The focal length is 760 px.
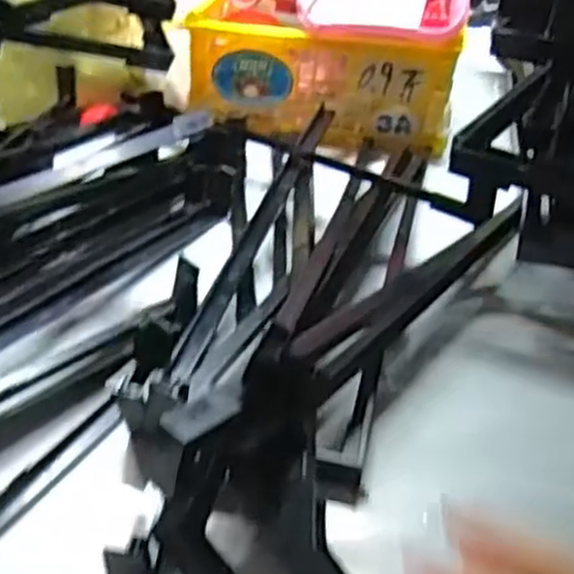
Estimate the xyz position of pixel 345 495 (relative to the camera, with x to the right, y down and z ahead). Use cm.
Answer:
(4.0, 15.0, 55.9)

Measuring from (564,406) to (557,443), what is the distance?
0.04 m

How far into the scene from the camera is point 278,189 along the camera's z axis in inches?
32.50

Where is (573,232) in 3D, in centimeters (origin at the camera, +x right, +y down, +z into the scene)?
(26.8, -5.2, 75.8)

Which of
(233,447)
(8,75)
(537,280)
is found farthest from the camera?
(8,75)

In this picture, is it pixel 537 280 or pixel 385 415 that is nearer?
pixel 385 415

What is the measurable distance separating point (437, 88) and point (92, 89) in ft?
1.45

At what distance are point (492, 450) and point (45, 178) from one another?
51.9 cm

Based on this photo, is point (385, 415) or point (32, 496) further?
point (385, 415)

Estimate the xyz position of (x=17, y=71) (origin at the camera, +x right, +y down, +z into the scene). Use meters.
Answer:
(-0.356, -0.286, 0.973)

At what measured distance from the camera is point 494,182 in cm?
71.0

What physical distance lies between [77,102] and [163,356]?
50.0 centimetres

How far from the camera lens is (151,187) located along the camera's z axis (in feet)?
2.73

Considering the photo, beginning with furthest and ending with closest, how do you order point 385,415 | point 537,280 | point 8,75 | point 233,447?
point 8,75 > point 537,280 > point 385,415 > point 233,447

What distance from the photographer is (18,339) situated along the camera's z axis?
62.7 cm

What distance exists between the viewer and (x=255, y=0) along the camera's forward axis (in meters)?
1.11

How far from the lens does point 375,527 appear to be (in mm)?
541

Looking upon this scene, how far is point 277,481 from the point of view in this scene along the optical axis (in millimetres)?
501

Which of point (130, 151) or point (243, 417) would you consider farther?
point (130, 151)

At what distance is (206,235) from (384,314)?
242mm

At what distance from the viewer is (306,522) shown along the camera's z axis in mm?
469

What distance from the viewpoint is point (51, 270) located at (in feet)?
2.33

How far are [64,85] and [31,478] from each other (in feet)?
1.94
